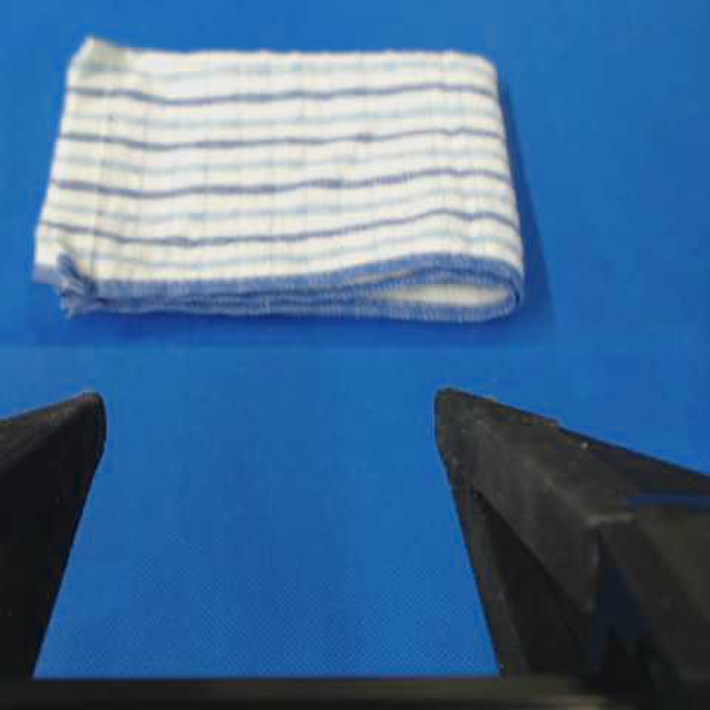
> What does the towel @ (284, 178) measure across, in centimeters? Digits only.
17.7
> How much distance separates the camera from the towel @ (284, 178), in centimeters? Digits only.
37.4
